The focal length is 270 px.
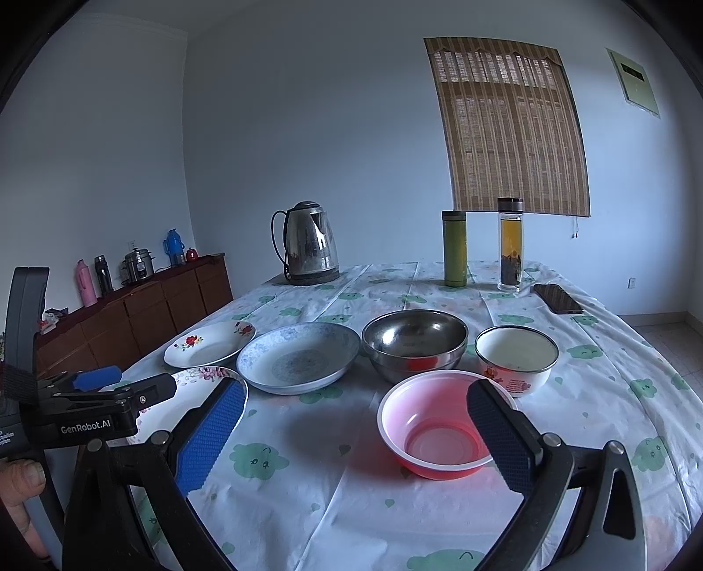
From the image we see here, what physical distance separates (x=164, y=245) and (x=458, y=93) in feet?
9.593

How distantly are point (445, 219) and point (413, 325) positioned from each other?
1.169ft

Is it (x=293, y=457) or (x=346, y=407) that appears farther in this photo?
(x=346, y=407)

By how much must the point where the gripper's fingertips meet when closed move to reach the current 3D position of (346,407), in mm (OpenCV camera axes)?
(-10, 81, 157)

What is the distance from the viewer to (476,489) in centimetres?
16.3

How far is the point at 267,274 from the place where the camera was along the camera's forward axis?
2.408 m

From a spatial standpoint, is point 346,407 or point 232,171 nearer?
point 346,407

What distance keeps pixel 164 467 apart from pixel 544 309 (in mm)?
584

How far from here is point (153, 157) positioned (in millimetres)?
1828

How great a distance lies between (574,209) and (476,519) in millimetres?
2250

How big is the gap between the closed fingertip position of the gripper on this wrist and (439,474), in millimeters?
107

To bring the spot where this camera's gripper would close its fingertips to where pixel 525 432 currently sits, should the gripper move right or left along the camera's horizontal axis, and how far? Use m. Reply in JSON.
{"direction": "right", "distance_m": 0.054}

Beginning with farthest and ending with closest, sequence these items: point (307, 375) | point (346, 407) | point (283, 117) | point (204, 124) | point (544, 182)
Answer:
point (204, 124) > point (283, 117) > point (544, 182) > point (307, 375) > point (346, 407)

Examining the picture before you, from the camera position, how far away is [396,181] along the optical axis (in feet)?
5.929

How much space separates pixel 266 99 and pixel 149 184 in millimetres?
1379

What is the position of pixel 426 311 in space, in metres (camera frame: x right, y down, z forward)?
(0.101, 0.013, 0.367)

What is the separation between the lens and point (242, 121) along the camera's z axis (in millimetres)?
1922

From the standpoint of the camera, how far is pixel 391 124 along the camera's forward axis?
165.4cm

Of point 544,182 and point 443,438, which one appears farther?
point 544,182

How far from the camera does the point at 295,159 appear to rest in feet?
6.363

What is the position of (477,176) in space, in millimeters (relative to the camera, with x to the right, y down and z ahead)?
(895, -914, 1668)

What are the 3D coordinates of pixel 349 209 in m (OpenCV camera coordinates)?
(-0.041, -0.707, 1.979)

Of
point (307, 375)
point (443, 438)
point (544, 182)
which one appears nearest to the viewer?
point (443, 438)

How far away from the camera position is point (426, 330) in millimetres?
351

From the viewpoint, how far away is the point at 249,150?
2012mm

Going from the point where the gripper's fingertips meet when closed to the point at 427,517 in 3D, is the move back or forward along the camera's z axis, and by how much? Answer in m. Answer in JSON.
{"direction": "forward", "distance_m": 0.020}

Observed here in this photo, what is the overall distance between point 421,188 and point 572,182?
1240 mm
